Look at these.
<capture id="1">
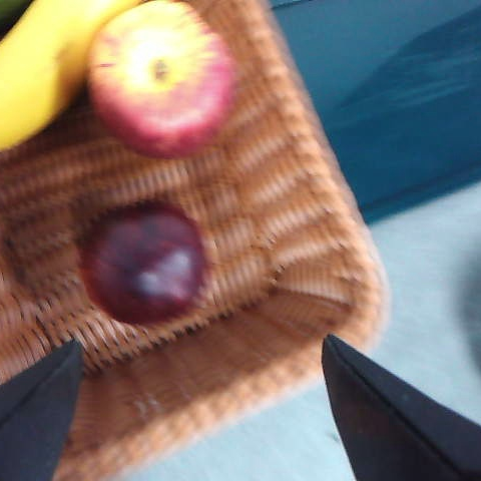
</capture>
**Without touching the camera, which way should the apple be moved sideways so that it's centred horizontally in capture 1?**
right

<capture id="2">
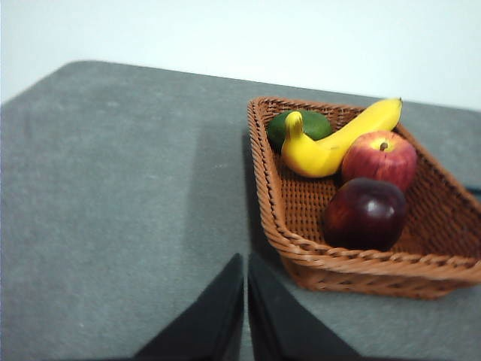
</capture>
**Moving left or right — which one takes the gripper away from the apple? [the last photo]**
left

